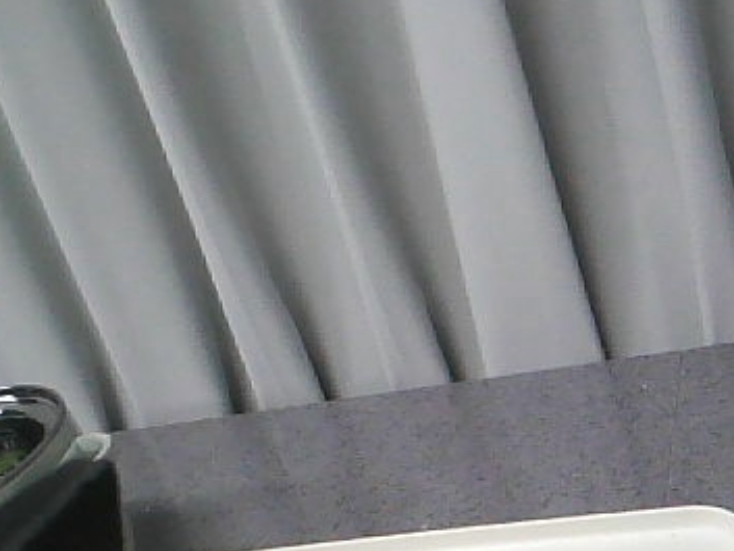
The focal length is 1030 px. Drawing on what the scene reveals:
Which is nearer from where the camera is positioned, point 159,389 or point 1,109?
point 1,109

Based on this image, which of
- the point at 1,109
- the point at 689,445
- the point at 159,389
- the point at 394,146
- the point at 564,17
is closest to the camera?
the point at 689,445

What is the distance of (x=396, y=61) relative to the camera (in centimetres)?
77.4

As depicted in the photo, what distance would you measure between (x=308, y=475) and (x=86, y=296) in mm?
278

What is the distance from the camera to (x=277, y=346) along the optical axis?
89.7 centimetres

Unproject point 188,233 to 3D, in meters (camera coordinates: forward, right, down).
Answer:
(0.907, -0.152, -0.035)

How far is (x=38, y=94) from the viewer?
869mm

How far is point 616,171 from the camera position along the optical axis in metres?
0.757

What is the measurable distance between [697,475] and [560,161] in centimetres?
26.1

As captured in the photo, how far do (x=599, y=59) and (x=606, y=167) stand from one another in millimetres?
81

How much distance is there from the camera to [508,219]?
2.545 feet

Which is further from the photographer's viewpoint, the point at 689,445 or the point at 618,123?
the point at 618,123

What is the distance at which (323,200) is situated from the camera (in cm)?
83.5

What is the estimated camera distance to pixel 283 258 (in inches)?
34.70

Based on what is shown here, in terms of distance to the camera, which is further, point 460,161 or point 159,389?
point 159,389

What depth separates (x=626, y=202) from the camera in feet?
2.506

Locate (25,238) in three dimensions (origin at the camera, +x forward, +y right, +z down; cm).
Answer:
(96.1, -30.2, -3.3)

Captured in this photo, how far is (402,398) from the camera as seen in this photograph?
0.861m

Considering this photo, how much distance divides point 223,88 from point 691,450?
454mm

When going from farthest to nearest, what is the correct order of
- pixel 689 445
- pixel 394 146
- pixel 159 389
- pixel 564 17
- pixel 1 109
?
pixel 159 389 → pixel 1 109 → pixel 394 146 → pixel 564 17 → pixel 689 445

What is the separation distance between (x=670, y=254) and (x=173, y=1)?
0.426 meters

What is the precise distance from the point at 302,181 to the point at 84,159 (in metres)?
0.188

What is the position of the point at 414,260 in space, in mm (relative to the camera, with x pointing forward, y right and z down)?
(835, 39, -12)
